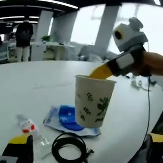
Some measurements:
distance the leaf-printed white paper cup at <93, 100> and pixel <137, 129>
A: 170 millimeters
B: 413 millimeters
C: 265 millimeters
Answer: B
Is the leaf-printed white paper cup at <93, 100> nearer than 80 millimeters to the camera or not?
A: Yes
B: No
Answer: B
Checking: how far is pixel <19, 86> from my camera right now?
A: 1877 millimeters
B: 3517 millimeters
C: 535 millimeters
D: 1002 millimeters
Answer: C
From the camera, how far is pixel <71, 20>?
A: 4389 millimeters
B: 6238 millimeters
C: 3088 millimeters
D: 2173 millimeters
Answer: A
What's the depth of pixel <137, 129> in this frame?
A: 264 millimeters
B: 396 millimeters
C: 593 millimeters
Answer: B
